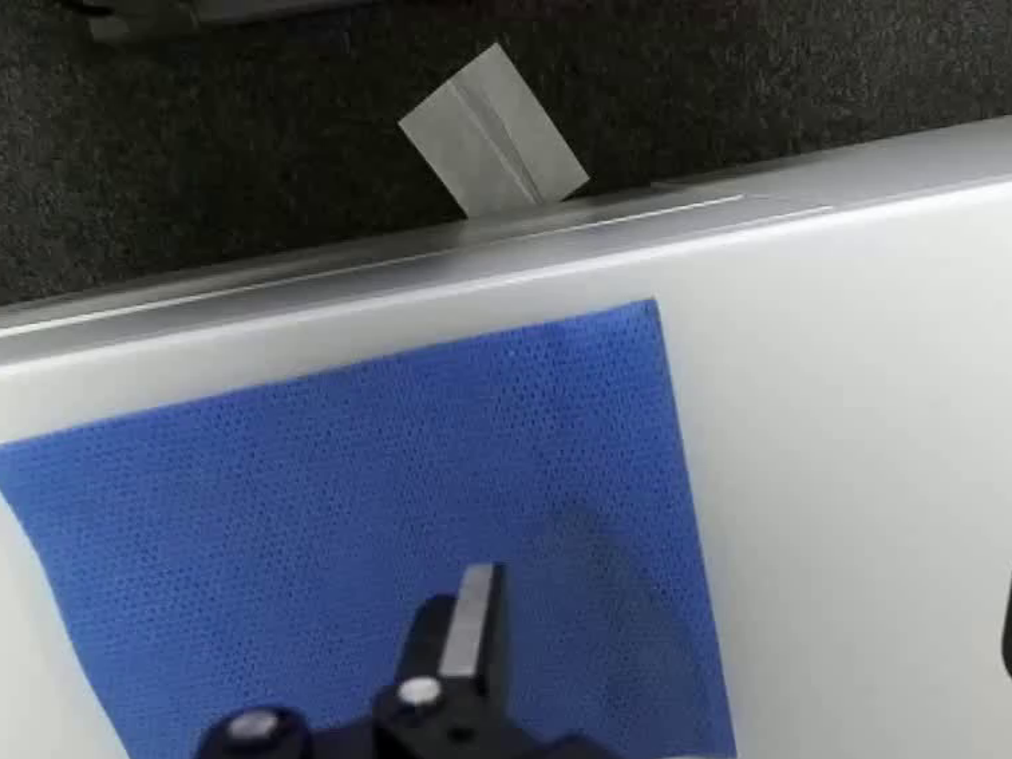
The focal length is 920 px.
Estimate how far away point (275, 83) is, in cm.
111.9
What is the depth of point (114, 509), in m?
0.339
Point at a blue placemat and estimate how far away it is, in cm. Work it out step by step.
Pixel: (249, 520)
Edge pixels: (72, 638), (695, 527)
Apparent size = √((695 − 72)² + (638 − 527)²) = 633 px
Real size ≈ 24.5 cm
Distance from the camera = focal length × real size / apparent size = 920 × 24.5 / 633 = 35.6 cm
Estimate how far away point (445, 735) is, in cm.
10.7
